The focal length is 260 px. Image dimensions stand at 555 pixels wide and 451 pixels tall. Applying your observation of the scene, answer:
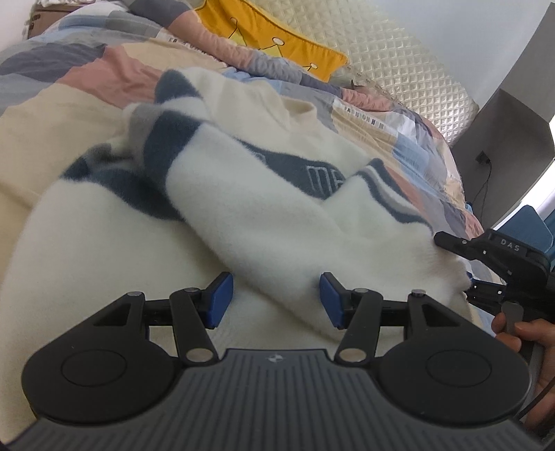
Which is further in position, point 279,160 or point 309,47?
point 309,47

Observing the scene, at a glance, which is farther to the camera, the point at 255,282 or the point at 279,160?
the point at 279,160

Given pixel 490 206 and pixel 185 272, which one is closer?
pixel 185 272

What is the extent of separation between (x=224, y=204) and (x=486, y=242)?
24.2 cm

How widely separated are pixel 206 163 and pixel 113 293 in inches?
4.41

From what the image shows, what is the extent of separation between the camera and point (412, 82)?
3.495 ft

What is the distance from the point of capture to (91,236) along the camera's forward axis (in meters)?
0.142

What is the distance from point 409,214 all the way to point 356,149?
20.8cm

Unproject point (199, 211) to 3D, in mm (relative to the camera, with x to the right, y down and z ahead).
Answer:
(-54, -7, 177)

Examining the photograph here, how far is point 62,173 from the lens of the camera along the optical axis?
0.156 metres

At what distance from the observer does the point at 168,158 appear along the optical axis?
184 mm

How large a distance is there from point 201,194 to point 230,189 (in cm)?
2.1

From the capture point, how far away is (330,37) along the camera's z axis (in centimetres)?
92.5

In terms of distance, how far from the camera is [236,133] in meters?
0.340

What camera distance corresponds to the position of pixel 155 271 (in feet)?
0.526

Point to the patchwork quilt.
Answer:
(52, 104)

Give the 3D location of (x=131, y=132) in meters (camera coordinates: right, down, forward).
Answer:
(-0.126, -0.077, 0.192)

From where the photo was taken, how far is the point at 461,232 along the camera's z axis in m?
0.705
